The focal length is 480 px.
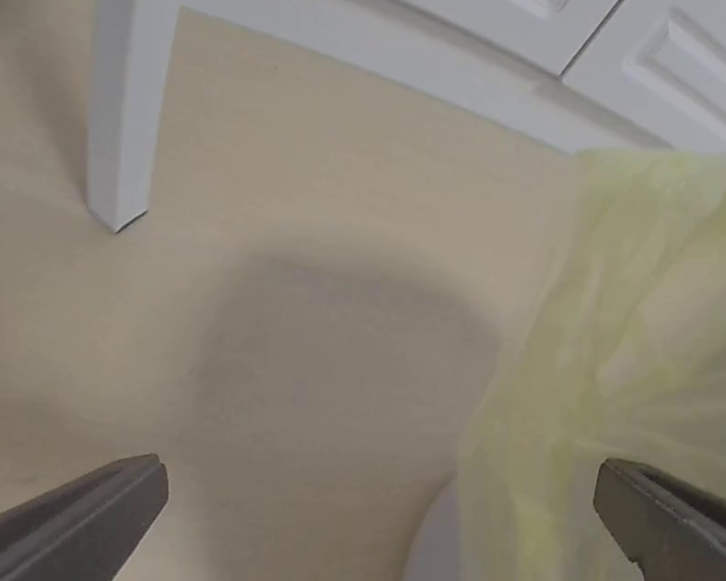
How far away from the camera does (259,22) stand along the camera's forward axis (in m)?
0.40

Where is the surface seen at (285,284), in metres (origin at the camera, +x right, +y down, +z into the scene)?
(-0.046, -0.003, 0.280)

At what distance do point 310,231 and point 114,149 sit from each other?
0.14 m

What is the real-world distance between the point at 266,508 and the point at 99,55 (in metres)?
0.21

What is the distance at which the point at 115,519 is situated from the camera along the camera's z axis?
7.9 centimetres

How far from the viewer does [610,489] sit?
0.09 m

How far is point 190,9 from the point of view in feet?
1.26

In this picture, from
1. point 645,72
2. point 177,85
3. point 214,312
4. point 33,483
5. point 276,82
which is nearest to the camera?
point 33,483

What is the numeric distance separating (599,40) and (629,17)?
0.04 metres

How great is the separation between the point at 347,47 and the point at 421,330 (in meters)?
0.29

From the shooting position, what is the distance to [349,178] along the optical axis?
0.35 metres

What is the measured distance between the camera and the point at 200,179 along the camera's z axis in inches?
11.56

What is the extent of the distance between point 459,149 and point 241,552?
0.38 m

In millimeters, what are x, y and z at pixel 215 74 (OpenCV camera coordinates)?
(-122, -173, 354)

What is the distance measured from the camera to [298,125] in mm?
362

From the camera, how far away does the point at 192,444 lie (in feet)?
0.69

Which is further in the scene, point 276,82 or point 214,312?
point 276,82

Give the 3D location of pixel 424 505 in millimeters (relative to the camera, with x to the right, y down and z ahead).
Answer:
(31, 114, 242)

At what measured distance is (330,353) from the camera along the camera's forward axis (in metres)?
0.27

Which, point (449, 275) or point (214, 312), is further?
point (449, 275)

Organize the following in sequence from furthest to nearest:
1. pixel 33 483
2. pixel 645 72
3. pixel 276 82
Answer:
pixel 645 72 > pixel 276 82 > pixel 33 483

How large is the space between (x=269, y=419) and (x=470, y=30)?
38.2cm

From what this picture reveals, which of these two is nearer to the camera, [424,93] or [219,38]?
[219,38]
